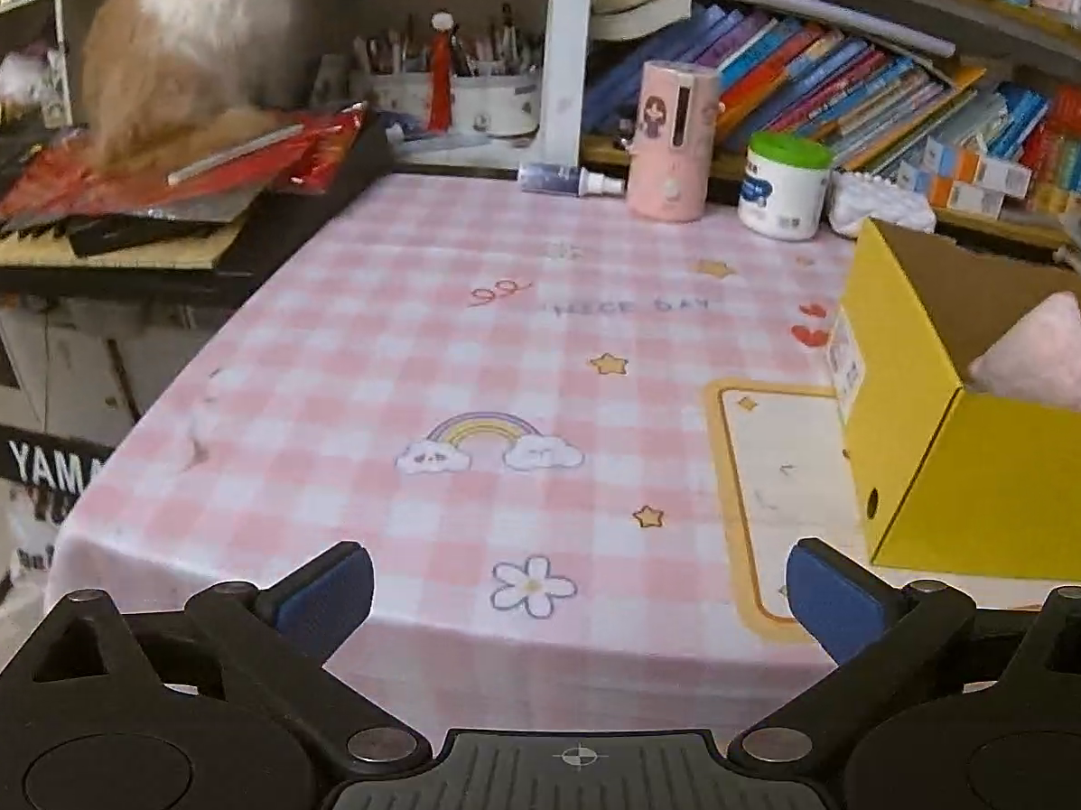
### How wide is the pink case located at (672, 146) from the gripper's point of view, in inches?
Roughly 3.2 in.

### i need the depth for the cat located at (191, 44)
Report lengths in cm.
Roughly 56.2 cm.

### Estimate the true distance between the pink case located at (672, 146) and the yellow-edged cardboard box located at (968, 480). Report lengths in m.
Roughly 0.478 m.

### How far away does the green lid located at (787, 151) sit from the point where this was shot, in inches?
Roughly 25.6 in.

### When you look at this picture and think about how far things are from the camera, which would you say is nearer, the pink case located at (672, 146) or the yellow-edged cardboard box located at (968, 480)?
The yellow-edged cardboard box.

